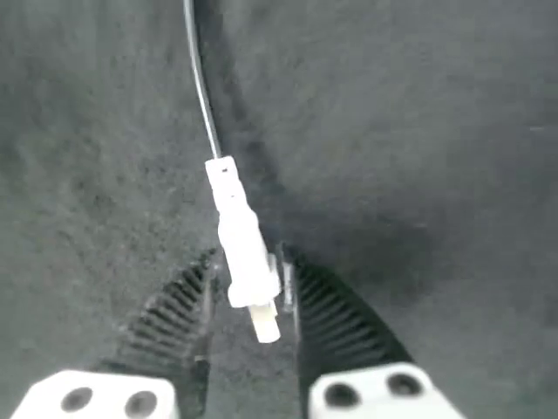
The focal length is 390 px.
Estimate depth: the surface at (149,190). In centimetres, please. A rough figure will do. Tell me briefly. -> Maybe 13 centimetres.
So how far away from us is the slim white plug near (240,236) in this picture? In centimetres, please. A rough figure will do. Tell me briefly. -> Its depth is about 11 centimetres.
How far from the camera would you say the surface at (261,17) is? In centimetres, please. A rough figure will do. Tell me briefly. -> Roughly 11 centimetres.
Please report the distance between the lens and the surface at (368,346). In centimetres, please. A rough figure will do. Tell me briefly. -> Depth: 9 centimetres.
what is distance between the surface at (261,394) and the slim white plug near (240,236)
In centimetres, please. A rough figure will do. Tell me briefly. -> Just about 8 centimetres.
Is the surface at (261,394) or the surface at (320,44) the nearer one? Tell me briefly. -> The surface at (320,44) is closer.
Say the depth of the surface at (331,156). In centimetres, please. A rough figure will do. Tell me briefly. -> About 12 centimetres.
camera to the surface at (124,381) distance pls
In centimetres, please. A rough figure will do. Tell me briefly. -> 8 centimetres.
